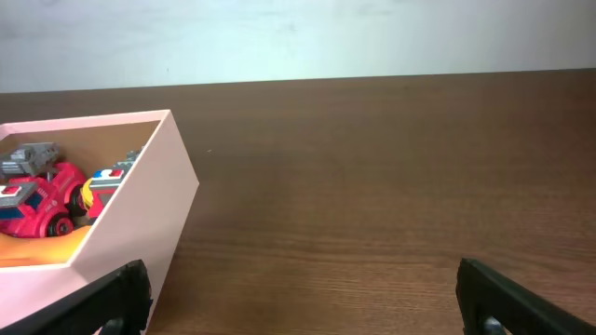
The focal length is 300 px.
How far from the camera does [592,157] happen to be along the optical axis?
0.355 meters

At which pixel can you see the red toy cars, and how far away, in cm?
(42,201), 27.7 cm

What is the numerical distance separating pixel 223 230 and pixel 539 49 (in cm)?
61.8

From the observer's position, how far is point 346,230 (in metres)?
0.301

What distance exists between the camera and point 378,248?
0.281 metres

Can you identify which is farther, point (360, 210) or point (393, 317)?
point (360, 210)

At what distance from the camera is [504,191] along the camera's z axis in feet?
1.062

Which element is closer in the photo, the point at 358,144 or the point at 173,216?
the point at 173,216

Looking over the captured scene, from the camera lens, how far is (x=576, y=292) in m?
0.235

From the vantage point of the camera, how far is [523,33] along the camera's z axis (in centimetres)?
52.0

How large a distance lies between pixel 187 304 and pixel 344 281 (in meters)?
0.134

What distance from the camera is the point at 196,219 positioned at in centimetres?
33.1

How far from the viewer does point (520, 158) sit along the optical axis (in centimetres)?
36.4

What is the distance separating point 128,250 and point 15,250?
0.109 meters

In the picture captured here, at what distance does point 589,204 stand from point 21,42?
37.91 inches

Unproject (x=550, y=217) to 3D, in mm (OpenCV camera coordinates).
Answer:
(250, 50, 292)

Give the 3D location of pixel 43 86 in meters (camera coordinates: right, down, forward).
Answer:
(-0.569, -0.181, 0.675)
